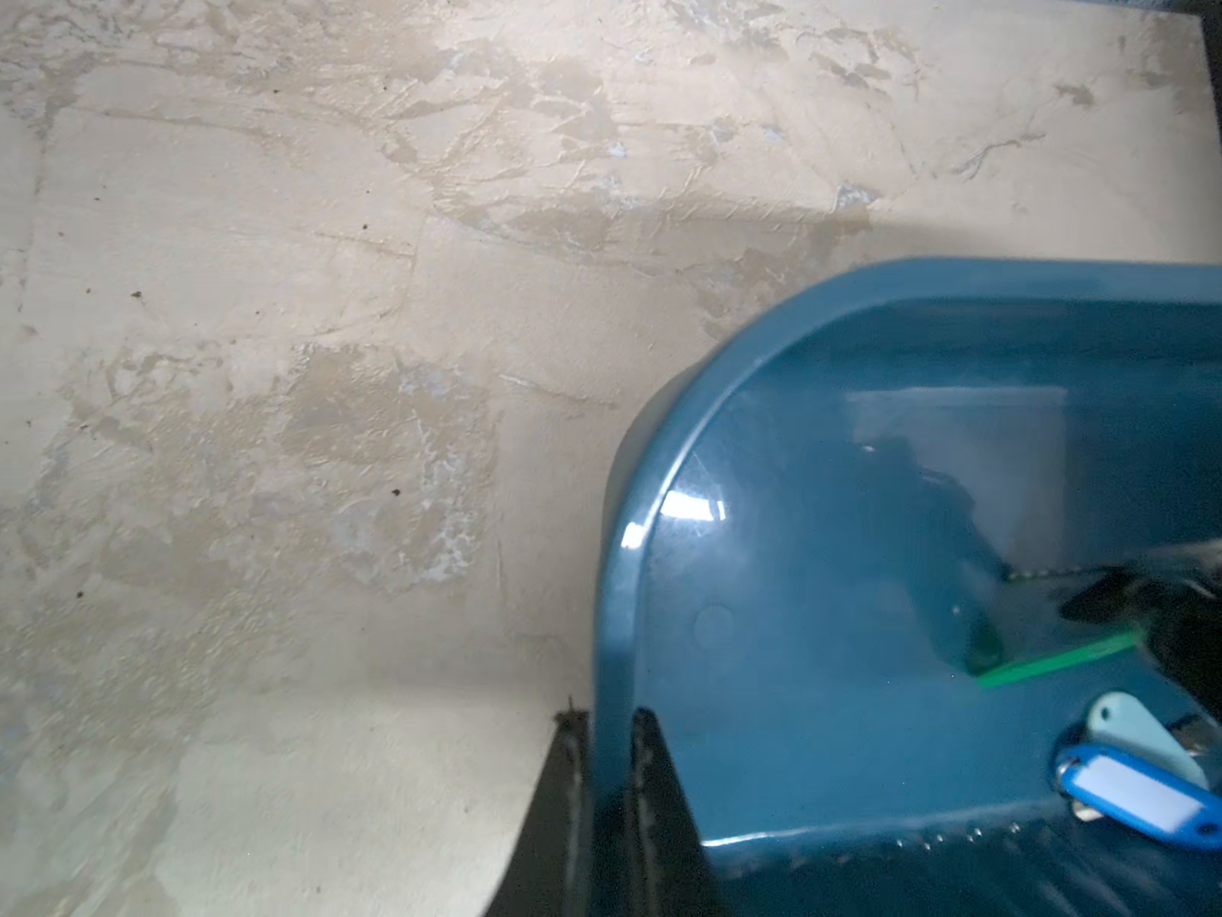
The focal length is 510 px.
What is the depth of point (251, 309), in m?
0.18
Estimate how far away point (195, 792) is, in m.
0.14
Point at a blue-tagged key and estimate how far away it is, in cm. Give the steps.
Pixel: (1106, 778)
Endpoints: (1133, 828), (1161, 769)
Size in pixels = √((1161 − 1133)² + (828 − 769)²) = 65 px
Actual size ≈ 1.9 cm
Depth = focal length × actual size ÷ size in pixels = 510 × 1.9 ÷ 65 = 14.9 cm
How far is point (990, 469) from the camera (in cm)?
15.4
